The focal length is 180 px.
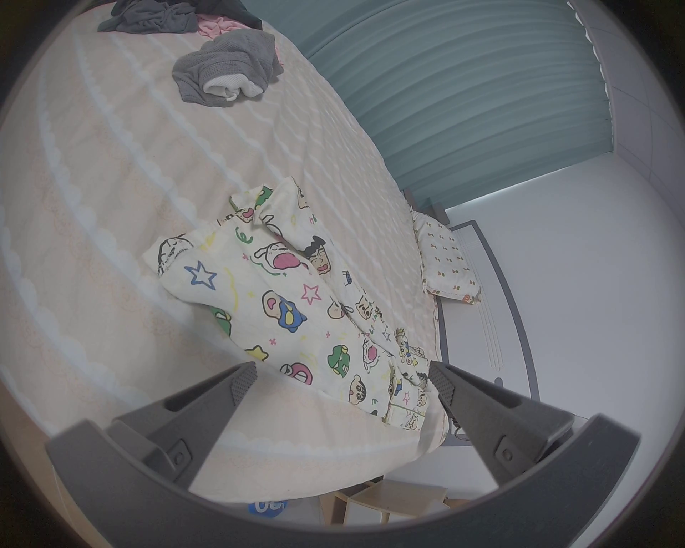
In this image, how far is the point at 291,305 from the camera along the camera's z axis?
19.4cm

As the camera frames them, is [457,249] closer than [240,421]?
No

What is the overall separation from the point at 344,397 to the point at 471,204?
1.882 m

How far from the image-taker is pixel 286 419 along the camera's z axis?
0.158 m

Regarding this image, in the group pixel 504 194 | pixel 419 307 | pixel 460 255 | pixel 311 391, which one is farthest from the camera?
pixel 504 194

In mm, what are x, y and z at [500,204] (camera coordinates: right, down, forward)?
(1357, -592, 1209)

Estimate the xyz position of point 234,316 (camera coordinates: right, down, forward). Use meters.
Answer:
(-0.087, 0.034, 0.137)

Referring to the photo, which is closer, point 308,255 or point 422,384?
point 308,255

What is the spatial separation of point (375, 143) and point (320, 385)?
159.6cm

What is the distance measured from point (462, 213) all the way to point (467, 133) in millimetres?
675

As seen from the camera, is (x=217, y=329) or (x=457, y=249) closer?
(x=217, y=329)

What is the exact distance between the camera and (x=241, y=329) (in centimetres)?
14.3

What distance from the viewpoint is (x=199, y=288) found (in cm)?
11.8

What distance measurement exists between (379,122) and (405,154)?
0.327 meters

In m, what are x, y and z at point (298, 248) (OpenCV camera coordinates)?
(-0.046, -0.028, 0.195)

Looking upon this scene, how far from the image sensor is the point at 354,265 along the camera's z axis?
36.0 cm

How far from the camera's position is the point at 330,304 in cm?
23.5

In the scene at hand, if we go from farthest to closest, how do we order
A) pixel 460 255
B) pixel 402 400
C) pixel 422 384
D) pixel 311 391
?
pixel 460 255
pixel 422 384
pixel 402 400
pixel 311 391

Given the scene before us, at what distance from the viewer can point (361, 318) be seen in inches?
11.16

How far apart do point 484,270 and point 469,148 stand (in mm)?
986

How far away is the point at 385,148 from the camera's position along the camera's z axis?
1280mm

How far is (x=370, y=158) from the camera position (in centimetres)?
83.2

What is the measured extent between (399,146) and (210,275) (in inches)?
63.24
